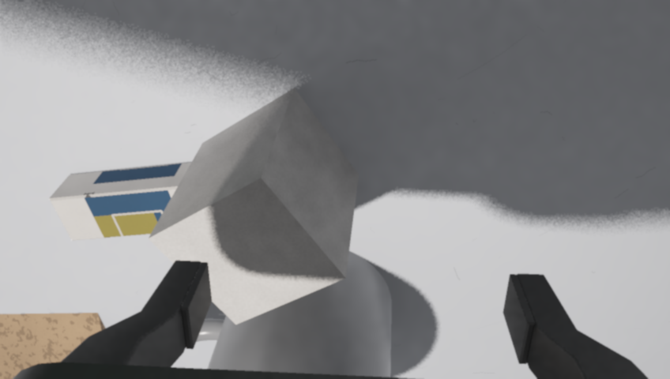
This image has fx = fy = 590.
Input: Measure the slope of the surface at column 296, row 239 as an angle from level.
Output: ~0 deg
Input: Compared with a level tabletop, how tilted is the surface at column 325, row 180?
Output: ~90 deg
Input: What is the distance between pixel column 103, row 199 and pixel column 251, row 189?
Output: ~9.2 cm
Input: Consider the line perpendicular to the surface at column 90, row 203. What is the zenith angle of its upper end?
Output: ~0 deg
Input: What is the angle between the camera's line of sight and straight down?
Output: ~35 deg
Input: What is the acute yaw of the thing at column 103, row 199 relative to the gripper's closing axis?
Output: ~10 deg
